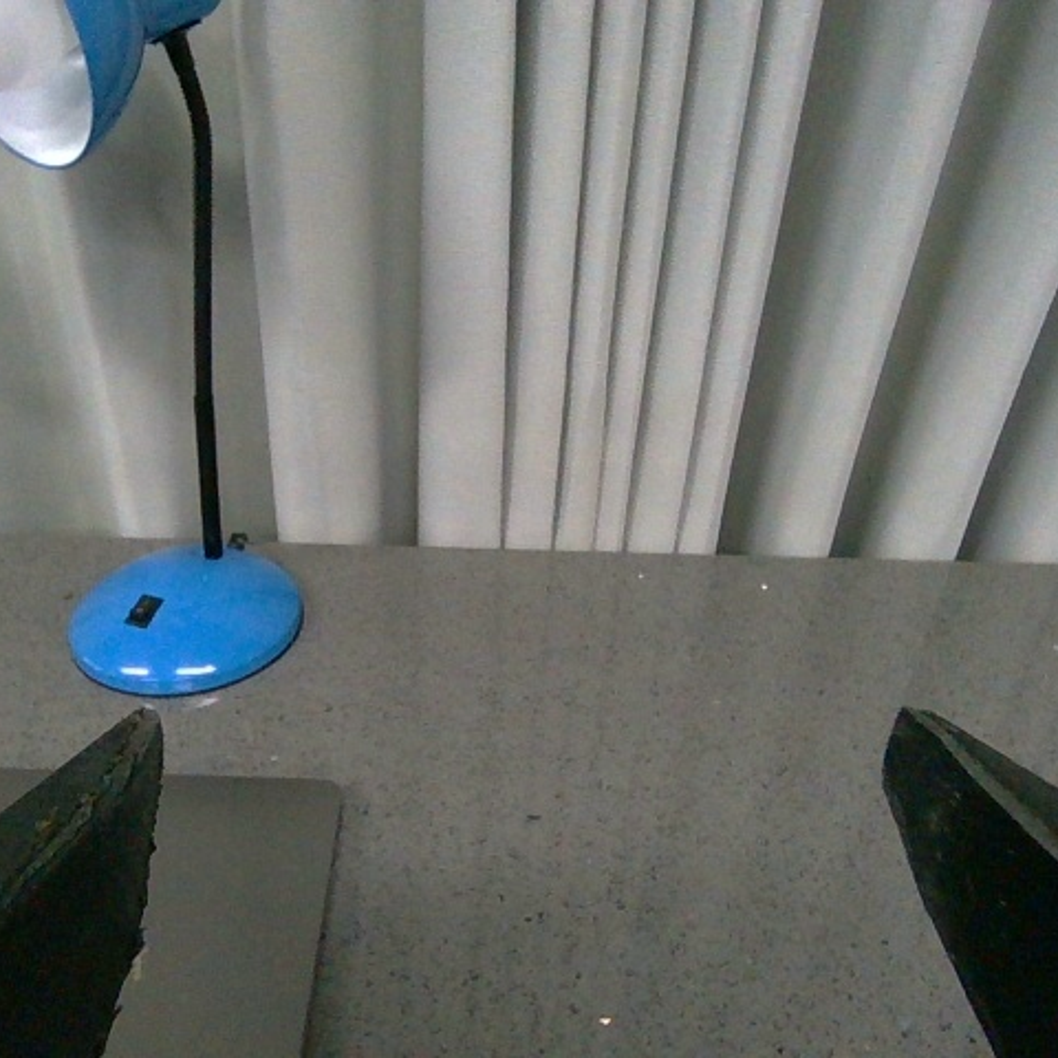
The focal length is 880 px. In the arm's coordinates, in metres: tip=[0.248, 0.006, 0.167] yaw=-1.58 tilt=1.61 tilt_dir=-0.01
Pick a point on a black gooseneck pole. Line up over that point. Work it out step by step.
Black gooseneck pole: at (177, 42)
Where the gripper would land: below the picture
Offset right in the picture ≈ -0.134 m
Offset up in the picture ≈ 0.396 m
Picture right, in the arm's axes = (cos(yaw), sin(yaw)) = (cos(-1.58), sin(-1.58)) = (-0.009, -1.000)
Picture up, in the arm's axes = (-sin(yaw), cos(yaw)) = (1.000, -0.009)
Move = offset right × picture right + offset up × picture up = -0.134 × (-0.009, -1.000) + 0.396 × (1.000, -0.009) = (0.397, 0.130) m
Target = tip + move = (0.248, 0.006) + (0.397, 0.130) = (0.645, 0.136) m
Distance to move = √(0.397² + 0.130²) = 0.418 m
Lined up before the move (within 0.02 m)? 0.418 ≥ 0.02, so no
